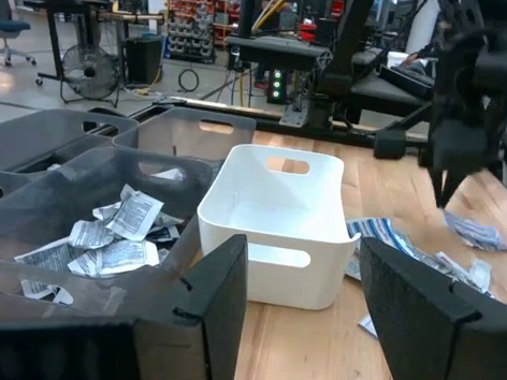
gripper has to go right for the blue-striped packet seen at (x=481, y=236)? (Y/N)
Y
Distance from the jaw tips to the blue-striped packet seen at (x=481, y=236) along the approach axis (cm)?
31.6cm
